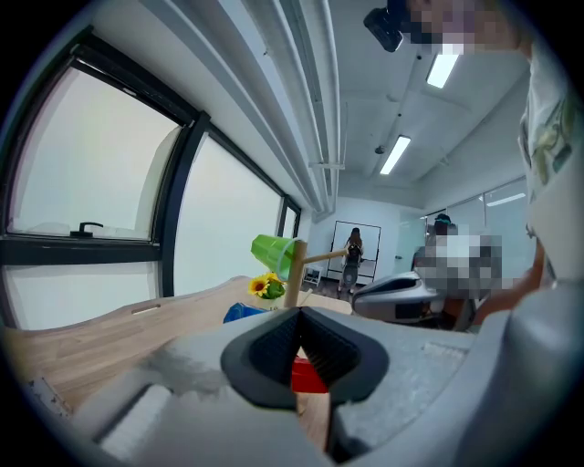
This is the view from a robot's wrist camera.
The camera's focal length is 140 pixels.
Operator: Could you check if the surface at 378,180 is closer to the camera than 200 inches?
Robot: Yes.
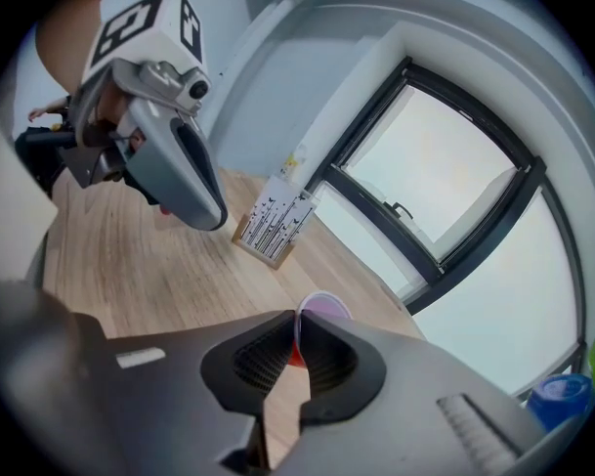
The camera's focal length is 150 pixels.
Operator: Could you check if the surface at 318,288 is closer to the camera than 7 inches?
Robot: No.
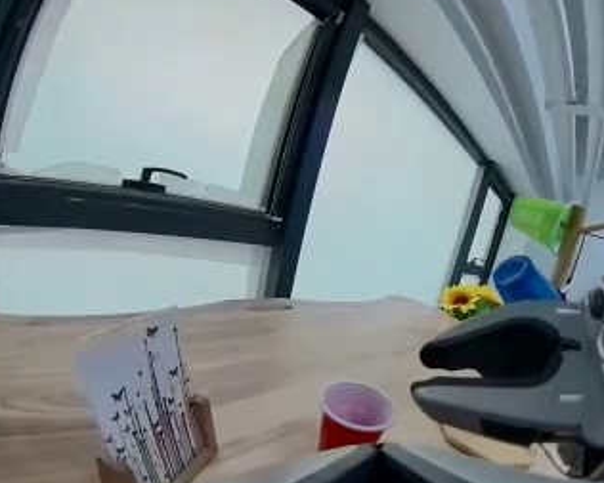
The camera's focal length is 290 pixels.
Operator: Could you check if the surface at 236,272 is closer to the camera than 80 inches?
Robot: Yes.
